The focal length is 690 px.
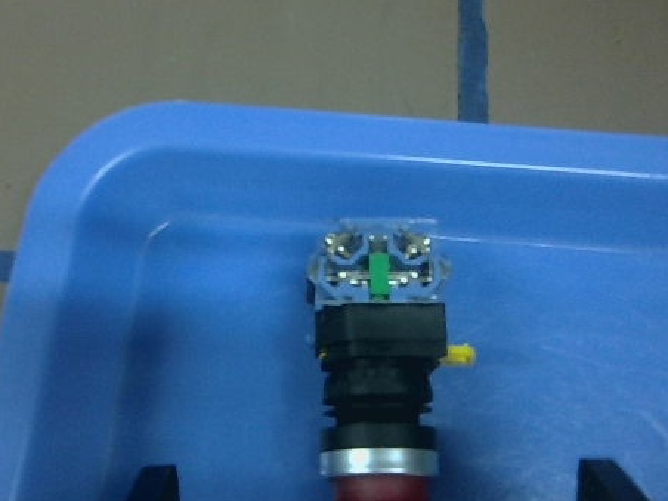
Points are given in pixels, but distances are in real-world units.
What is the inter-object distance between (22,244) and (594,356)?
0.161m

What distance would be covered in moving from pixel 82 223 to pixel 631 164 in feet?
0.488

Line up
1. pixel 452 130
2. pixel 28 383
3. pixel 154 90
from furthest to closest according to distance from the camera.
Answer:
pixel 154 90 → pixel 452 130 → pixel 28 383

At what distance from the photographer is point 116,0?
0.764 feet

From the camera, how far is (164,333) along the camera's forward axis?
0.646 ft

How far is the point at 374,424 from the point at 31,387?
8.3cm

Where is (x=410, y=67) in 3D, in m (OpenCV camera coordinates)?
(0.026, -0.062, 0.230)

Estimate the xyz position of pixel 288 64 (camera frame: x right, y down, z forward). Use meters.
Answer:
(-0.015, -0.062, 0.228)

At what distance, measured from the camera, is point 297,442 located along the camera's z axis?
0.190m

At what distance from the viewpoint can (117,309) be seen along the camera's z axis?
0.631ft

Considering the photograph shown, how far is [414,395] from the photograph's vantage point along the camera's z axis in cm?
16.7

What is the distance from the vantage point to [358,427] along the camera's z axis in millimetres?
163

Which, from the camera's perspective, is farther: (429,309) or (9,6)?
(9,6)

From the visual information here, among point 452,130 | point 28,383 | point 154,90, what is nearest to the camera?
point 28,383

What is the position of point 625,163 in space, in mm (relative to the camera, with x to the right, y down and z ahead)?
(80, -24, 189)

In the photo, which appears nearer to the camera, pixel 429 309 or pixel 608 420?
pixel 429 309

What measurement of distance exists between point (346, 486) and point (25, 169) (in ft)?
0.451

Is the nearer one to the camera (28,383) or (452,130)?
(28,383)

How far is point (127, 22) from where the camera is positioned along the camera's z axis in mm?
230

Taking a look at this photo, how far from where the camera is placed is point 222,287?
20.2cm

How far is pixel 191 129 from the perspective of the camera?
187 millimetres

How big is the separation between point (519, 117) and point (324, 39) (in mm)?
70

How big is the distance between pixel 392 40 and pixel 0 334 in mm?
152
